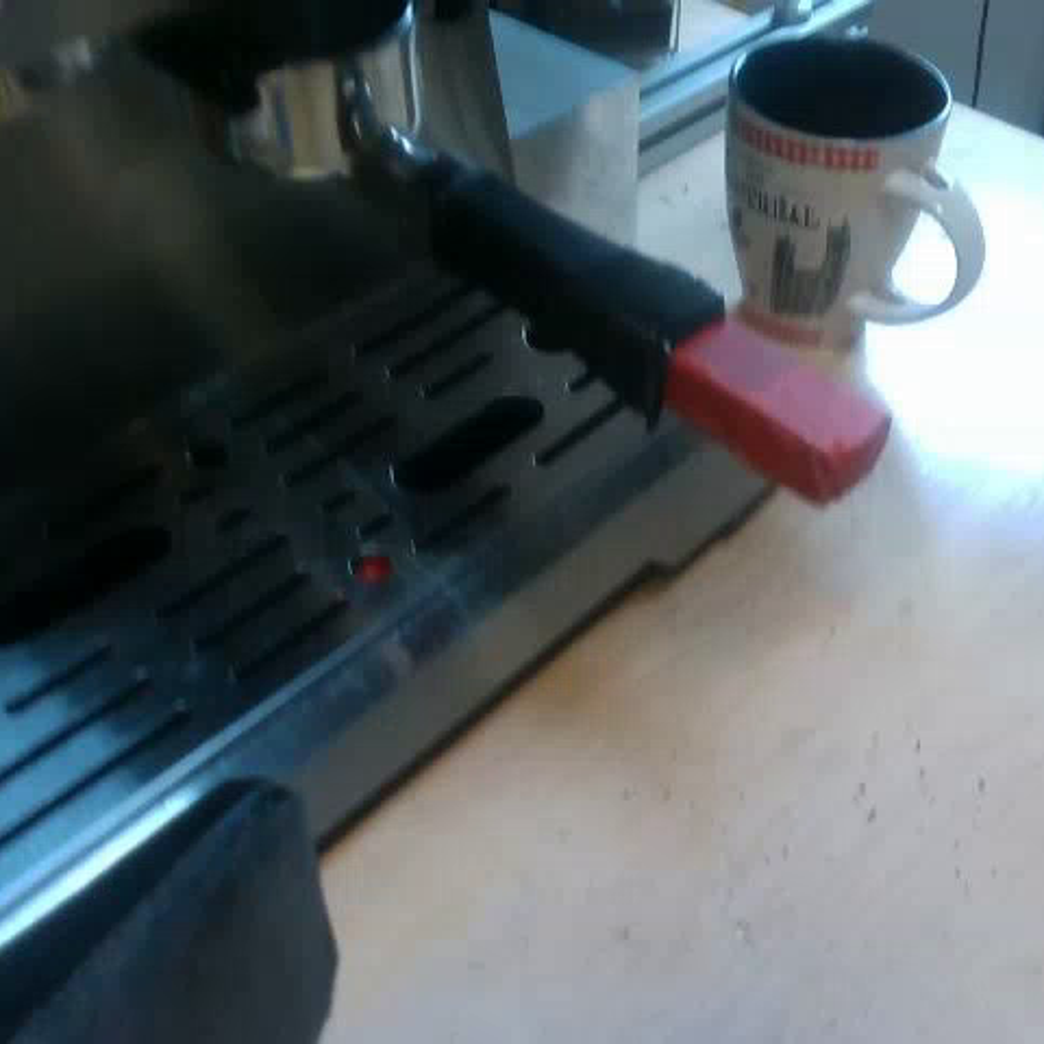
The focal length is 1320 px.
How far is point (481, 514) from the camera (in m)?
0.376
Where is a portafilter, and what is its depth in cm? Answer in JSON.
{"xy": [307, 109], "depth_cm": 30.9}
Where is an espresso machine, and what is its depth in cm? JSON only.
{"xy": [90, 262], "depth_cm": 37.1}
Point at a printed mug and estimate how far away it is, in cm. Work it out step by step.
Pixel: (818, 196)
Edges: (728, 207), (940, 173)
Span in the image = sqrt((940 - 728)**2 + (207 - 173)**2) = 215 px
Physical span ~ 7.9 cm
Distance from the camera = focal length * physical span / span in the image = 1320 * 7.9 / 215 = 48.5 cm
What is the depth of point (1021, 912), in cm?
35.9
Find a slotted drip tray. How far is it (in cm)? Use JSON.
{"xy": [242, 588], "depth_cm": 35.0}
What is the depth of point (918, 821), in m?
0.377
